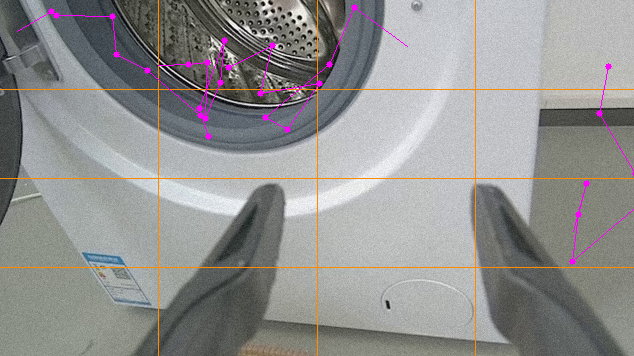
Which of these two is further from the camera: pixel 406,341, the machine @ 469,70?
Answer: pixel 406,341
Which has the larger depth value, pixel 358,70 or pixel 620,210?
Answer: pixel 620,210
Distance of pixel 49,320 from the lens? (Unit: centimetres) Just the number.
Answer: 84.6
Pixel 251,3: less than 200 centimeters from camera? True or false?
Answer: True
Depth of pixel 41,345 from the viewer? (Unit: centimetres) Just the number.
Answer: 80.3
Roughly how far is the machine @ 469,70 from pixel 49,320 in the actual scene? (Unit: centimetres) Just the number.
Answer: 80.8
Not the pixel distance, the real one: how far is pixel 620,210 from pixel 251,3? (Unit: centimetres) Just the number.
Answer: 72.5
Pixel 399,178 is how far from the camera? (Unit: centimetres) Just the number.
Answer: 47.5
